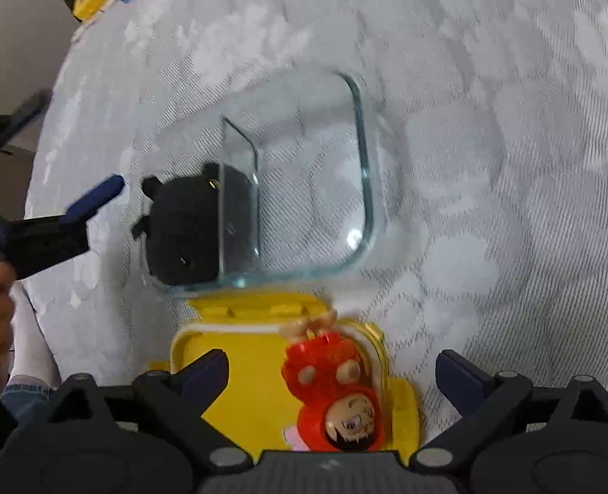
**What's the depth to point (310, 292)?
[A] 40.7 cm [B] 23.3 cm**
B

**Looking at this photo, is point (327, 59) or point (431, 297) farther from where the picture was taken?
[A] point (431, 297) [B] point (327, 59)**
B

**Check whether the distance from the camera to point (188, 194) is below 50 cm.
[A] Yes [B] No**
A

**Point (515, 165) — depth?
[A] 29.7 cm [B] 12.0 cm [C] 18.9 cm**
C

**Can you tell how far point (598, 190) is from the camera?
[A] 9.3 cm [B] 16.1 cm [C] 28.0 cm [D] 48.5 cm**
B

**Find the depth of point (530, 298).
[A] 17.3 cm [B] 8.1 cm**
A

